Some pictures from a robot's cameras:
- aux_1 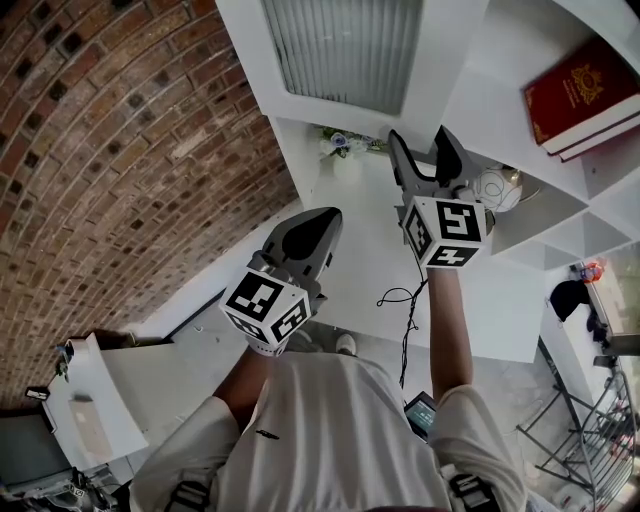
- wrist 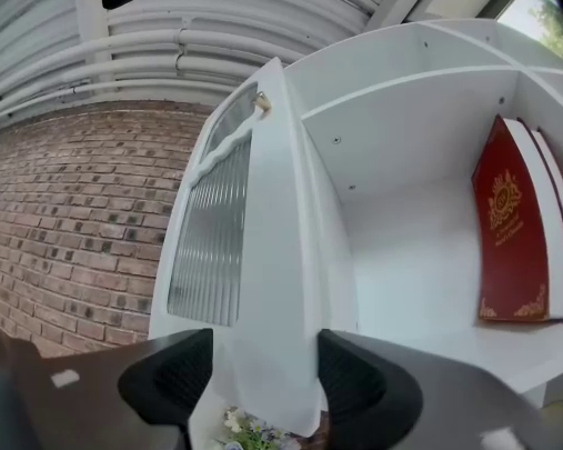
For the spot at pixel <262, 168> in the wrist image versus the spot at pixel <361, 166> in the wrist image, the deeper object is the spot at pixel <361, 166> in the wrist image.
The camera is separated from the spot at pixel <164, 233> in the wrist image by 514 mm.
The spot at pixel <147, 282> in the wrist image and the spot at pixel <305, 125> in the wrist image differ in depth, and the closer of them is the spot at pixel <305, 125> in the wrist image.
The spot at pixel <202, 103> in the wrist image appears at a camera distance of 962 mm.
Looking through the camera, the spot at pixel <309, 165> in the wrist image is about 152 mm away.
